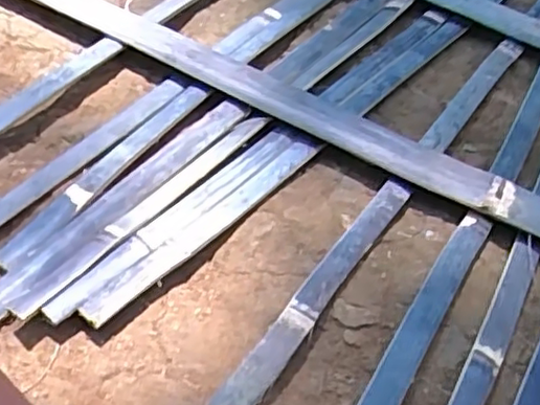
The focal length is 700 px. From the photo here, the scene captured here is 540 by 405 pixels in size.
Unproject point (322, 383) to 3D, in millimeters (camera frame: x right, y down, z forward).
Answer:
(39, 133, 522)

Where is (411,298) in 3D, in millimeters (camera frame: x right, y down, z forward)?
(114, 77, 564)

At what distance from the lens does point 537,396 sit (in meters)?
0.507

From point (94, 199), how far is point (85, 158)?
54mm

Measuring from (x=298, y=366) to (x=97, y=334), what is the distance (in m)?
0.152

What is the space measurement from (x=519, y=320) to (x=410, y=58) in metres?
0.338

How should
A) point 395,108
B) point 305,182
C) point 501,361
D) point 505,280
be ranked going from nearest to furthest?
point 501,361 < point 505,280 < point 305,182 < point 395,108

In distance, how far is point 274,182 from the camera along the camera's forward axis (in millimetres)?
627

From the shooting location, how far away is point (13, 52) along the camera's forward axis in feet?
2.437

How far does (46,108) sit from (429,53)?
422 mm

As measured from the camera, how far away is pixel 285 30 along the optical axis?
0.786 metres

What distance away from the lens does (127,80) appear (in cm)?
72.1

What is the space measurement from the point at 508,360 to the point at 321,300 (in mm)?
145

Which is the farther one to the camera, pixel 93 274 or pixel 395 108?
pixel 395 108

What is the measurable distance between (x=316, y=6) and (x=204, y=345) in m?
0.452

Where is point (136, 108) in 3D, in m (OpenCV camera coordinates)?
(-0.130, -0.092, 0.681)

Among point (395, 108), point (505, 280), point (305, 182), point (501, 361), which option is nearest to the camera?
point (501, 361)

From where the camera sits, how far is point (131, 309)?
21.45 inches

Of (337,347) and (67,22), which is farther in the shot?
(67,22)

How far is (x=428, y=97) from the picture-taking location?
0.738 metres

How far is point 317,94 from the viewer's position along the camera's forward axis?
0.719 meters

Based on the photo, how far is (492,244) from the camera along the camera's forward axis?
0.602 metres

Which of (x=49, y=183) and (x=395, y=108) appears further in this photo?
(x=395, y=108)
